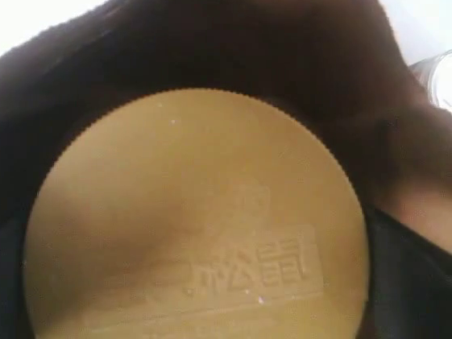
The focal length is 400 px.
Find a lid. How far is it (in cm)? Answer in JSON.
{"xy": [194, 218], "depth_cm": 10.2}
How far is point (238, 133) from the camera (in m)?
0.106
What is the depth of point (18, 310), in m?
0.103
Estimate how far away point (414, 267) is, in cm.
8.9
